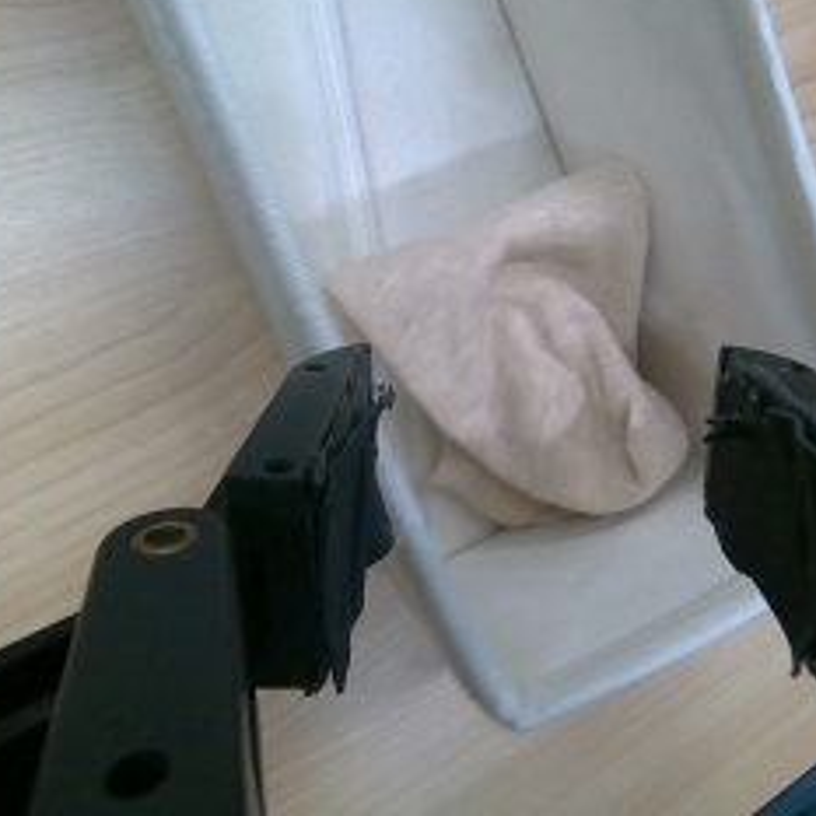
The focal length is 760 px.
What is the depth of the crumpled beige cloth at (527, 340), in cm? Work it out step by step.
Physical size ~ 8.3 cm
Edge pixels: (479, 222), (598, 514)
Apparent size = sqrt((598 - 479)**2 + (514 - 222)**2) = 315 px
Distance from the camera = focal length * physical size / apparent size = 760 * 8.3 / 315 = 20.0 cm
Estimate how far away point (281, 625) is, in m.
0.078
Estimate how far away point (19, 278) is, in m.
0.198
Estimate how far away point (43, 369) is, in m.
0.201
